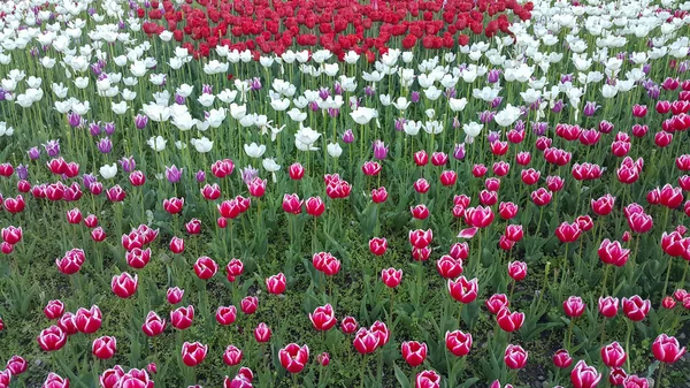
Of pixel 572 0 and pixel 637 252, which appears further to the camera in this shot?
pixel 572 0

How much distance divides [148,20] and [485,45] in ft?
18.5

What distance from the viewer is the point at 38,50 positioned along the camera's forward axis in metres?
8.05

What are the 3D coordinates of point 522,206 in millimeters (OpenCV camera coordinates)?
(1320, 94, 4527)

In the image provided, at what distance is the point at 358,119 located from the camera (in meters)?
4.45

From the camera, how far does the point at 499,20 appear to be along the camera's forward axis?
6.98m

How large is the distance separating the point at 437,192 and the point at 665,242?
5.58 ft

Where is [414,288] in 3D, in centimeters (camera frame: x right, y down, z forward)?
(39, 52, 339)

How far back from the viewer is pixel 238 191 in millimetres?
4641

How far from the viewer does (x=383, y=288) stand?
3607 millimetres

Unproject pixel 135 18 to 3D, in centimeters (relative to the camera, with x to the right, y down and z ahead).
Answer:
(-298, -248, 866)

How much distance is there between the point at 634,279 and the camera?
135 inches

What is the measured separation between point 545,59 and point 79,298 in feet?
15.3

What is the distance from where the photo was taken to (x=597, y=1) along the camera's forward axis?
7508 millimetres

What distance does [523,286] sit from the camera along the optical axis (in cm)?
376

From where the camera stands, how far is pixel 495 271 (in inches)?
141

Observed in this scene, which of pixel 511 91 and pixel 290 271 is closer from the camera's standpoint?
pixel 290 271

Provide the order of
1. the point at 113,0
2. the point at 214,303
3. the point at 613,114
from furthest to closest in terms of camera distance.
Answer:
the point at 113,0 → the point at 613,114 → the point at 214,303

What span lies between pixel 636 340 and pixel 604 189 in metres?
1.62

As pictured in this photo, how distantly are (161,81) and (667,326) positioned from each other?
15.2 ft

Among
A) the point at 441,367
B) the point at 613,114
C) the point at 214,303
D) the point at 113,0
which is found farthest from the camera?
the point at 113,0

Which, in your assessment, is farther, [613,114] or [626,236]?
[613,114]

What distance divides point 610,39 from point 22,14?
810cm
